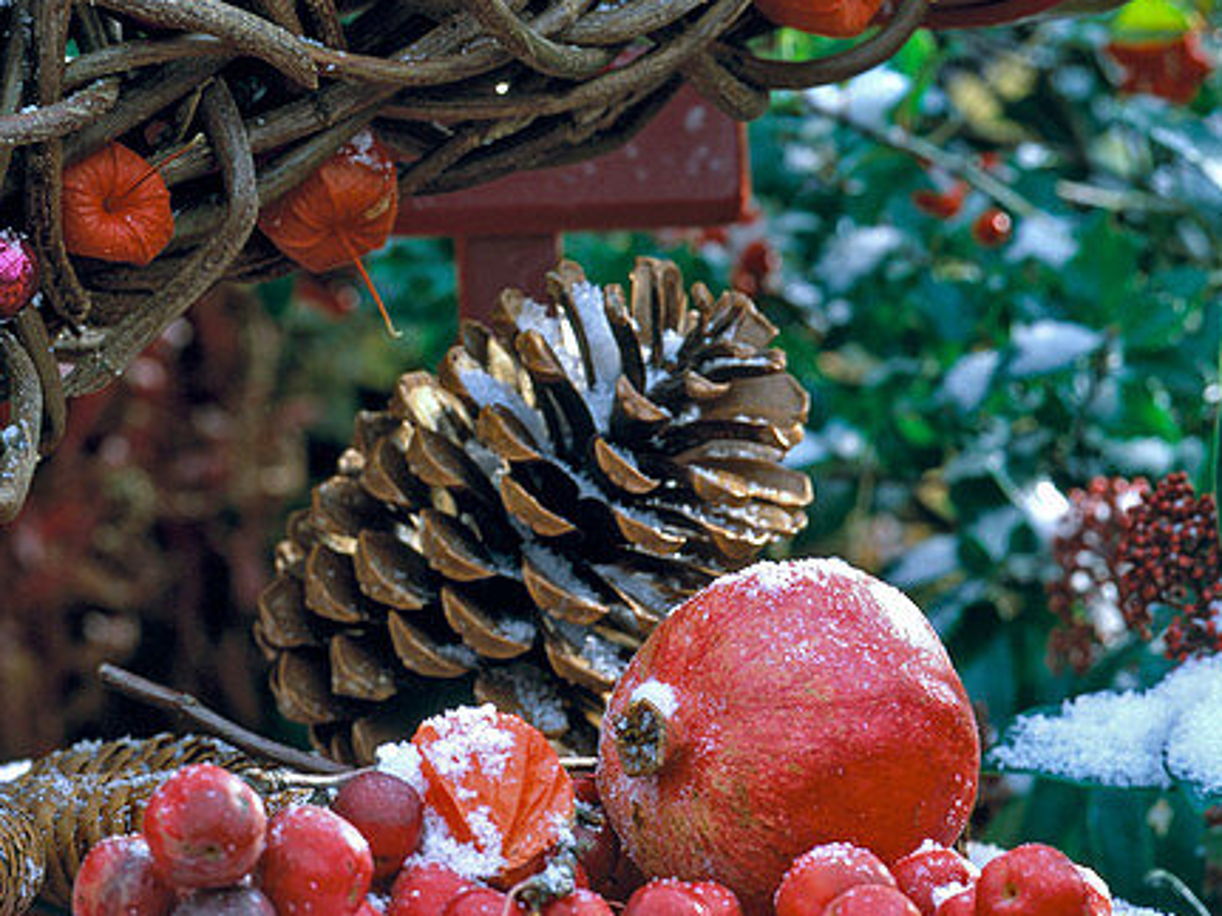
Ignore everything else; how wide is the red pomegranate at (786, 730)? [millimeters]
80 millimeters.
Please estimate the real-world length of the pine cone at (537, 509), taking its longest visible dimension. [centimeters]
15.1 centimeters.
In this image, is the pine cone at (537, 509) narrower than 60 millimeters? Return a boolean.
False
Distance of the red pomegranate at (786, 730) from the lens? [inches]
39.9 inches.
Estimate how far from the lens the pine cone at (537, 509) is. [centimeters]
113.6 centimeters.
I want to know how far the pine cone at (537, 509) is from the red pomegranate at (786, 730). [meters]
0.134 meters.
